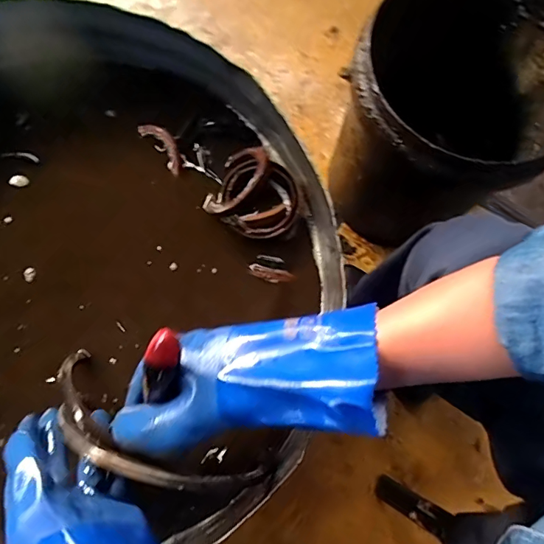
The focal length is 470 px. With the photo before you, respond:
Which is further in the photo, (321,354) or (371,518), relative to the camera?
(371,518)

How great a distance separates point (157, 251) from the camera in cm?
50.0

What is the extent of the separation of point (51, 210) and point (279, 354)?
32.9 cm

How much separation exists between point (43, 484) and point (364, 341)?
233 millimetres

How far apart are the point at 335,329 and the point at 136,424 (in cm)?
16.4

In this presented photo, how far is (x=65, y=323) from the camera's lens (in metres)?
0.48

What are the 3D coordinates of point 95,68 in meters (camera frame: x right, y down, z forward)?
(-0.212, -0.245, 0.562)

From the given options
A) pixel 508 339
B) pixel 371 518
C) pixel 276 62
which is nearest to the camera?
pixel 508 339

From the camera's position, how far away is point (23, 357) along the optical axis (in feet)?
1.53

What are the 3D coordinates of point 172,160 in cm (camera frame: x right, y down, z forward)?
(-11.2, -12.5, 52.4)

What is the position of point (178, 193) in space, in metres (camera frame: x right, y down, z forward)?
(-0.103, -0.087, 0.517)

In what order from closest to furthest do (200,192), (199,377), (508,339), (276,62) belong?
1. (508,339)
2. (199,377)
3. (200,192)
4. (276,62)

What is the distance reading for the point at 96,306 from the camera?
1.591 ft

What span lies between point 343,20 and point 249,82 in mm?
518

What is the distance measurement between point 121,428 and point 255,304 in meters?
0.19

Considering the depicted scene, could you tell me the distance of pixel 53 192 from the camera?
516 mm

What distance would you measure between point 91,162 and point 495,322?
1.457 feet

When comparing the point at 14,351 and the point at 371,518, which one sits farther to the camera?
the point at 371,518

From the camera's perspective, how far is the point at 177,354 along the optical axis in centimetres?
32.0

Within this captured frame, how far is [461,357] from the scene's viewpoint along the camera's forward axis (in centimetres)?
31.1

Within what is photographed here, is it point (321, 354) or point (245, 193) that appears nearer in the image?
point (321, 354)

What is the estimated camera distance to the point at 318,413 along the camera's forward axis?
1.013 ft

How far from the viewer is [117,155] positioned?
1.741 feet
